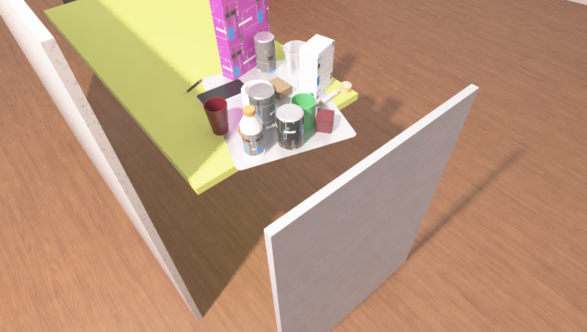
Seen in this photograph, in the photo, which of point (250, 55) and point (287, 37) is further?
point (287, 37)

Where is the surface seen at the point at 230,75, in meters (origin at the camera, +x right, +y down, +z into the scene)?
(-0.207, -0.301, 1.268)

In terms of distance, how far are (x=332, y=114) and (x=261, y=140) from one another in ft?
0.74

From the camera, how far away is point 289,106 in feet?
3.34

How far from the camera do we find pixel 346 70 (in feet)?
7.93

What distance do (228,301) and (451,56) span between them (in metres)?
2.07

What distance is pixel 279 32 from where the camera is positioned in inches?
108.03

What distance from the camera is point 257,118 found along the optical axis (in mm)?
963

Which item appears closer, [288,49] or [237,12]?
[237,12]

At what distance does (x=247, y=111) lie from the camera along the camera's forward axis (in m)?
0.94

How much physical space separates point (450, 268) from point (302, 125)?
0.93 meters

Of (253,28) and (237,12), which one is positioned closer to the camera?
(237,12)

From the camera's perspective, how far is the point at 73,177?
1.87 meters

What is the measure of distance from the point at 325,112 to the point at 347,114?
1.08 m

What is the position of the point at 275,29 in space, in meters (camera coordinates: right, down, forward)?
(-0.133, -0.989, 2.770)

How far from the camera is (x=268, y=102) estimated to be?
3.469 ft

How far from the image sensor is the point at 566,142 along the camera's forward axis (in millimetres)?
1968
